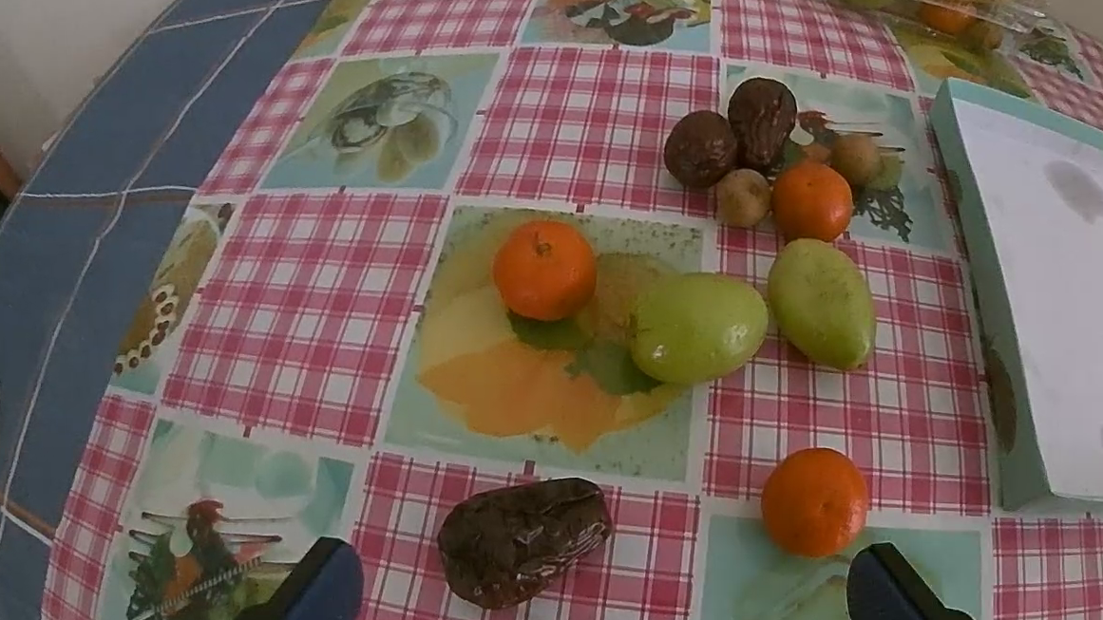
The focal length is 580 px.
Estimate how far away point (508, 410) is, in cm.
21.3
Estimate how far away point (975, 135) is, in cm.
26.7
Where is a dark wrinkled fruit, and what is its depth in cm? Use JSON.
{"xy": [524, 540], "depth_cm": 16.6}
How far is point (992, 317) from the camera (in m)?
0.200
